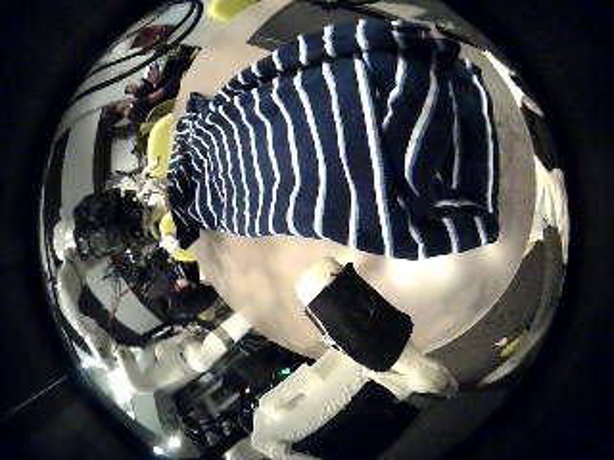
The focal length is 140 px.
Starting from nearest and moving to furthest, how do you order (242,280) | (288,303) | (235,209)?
1. (235,209)
2. (288,303)
3. (242,280)

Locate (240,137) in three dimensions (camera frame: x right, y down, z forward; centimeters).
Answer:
(-7.6, -11.1, 15.3)

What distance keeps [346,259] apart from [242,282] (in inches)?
10.20

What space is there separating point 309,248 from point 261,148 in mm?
126

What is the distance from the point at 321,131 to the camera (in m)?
0.10

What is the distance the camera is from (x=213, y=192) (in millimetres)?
223

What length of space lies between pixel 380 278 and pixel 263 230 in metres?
0.14

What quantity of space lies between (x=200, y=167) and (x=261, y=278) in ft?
0.80

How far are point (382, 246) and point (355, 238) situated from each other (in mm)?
20

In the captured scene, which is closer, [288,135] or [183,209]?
[288,135]

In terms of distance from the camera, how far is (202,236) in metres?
0.36

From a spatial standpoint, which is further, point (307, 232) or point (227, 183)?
point (227, 183)

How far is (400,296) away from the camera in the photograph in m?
0.13

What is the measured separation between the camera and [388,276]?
0.13 metres

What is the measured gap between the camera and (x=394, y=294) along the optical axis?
5.06 inches

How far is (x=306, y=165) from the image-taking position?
0.12 metres

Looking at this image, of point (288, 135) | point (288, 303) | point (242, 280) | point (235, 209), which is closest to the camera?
point (288, 135)

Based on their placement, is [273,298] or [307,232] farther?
[273,298]

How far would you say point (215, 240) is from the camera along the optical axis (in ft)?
1.03

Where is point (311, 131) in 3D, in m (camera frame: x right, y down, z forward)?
(0.008, -0.080, 0.108)

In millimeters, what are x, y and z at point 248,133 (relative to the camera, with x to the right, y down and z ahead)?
(-63, -110, 146)

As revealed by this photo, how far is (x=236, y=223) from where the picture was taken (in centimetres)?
19.8

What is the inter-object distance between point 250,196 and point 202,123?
14.9 centimetres
